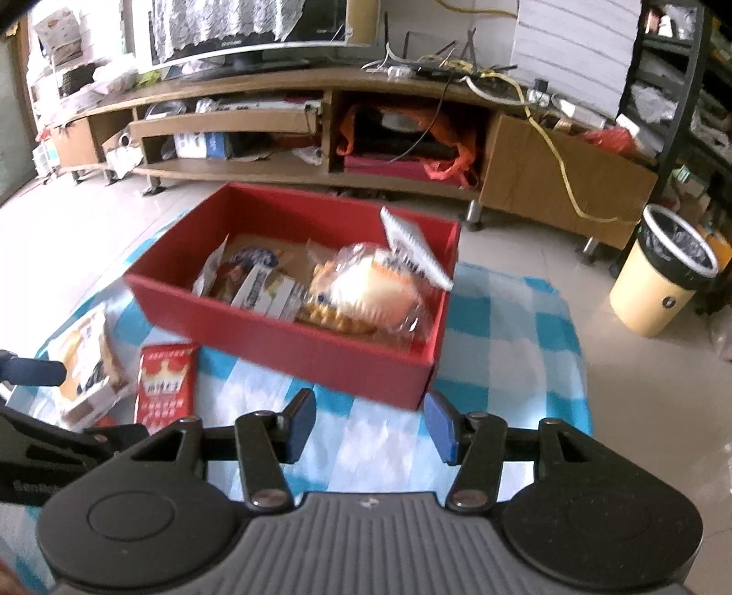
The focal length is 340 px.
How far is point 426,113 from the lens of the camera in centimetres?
71.9

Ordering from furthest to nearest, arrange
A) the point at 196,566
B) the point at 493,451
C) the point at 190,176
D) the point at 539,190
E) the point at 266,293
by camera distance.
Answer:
the point at 190,176 → the point at 539,190 → the point at 266,293 → the point at 493,451 → the point at 196,566

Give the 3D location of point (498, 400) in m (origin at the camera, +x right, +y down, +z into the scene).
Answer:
(0.111, 0.070, 0.272)

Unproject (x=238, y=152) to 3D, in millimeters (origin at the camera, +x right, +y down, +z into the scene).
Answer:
(-405, -513, 907)

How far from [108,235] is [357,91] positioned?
90.0cm

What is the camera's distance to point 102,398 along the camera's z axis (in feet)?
0.739

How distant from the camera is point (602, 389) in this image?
1.972 ft

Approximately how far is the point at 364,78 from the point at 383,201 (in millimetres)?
383

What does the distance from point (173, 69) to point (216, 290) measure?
1365 mm

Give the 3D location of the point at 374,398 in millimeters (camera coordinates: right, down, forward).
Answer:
(4, 63, 264)

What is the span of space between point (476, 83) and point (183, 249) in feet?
2.505

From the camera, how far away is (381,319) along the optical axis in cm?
26.9

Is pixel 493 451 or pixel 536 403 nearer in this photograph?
pixel 493 451

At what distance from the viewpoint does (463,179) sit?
2.584ft

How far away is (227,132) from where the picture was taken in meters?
0.845

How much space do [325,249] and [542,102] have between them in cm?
75.4

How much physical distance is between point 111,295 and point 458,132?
85.2 centimetres

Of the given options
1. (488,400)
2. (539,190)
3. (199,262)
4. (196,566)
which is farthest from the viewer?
(539,190)

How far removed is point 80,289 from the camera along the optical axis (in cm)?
70.9

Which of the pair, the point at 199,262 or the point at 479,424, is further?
the point at 199,262

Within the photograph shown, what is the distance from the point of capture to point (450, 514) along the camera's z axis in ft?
0.171

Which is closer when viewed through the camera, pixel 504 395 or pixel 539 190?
pixel 504 395

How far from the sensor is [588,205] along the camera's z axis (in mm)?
662
